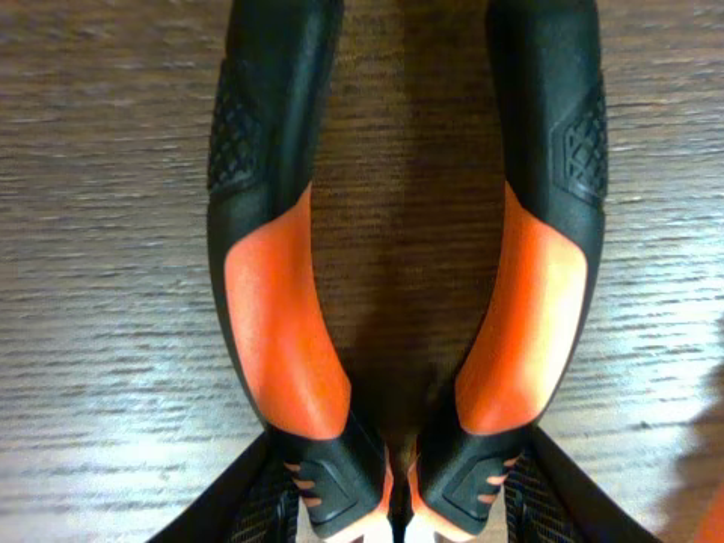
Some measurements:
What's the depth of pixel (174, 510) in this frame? 11.4 cm
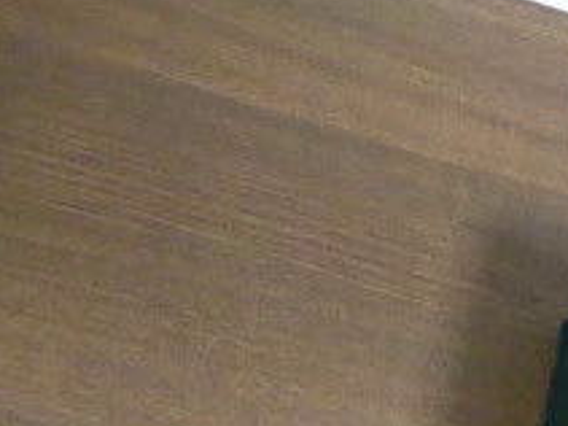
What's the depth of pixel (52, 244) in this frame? 52.4 cm
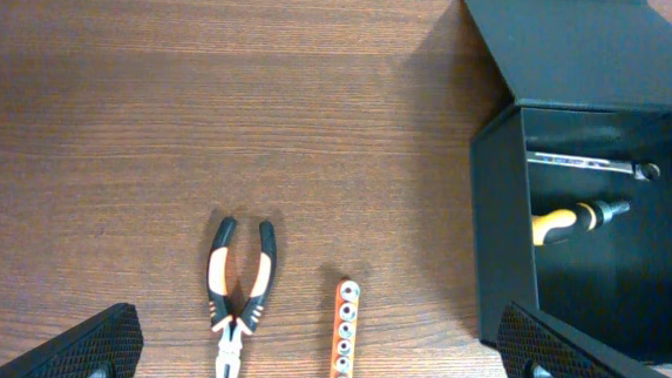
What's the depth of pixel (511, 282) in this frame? 28.8 cm
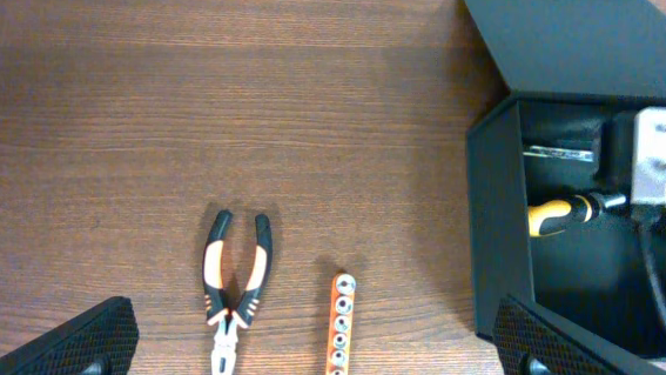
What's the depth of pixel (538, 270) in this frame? 34.3 cm
